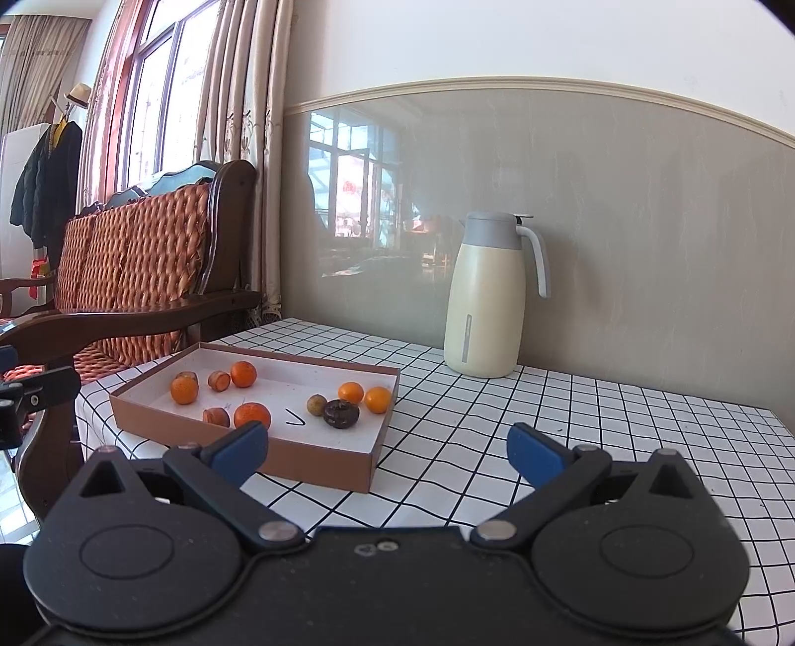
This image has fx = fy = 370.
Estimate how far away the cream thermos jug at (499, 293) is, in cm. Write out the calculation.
True size ≈ 27.7 cm
Endpoints: (486, 377), (512, 213)
Apparent size = √((512 - 486)² + (377 - 213)²) = 166 px
Distance = focal length × true size / apparent size = 370 × 27.7 / 166 = 61.7 cm
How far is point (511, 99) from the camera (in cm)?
60.5
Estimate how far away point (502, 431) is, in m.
0.458
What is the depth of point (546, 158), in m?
0.609
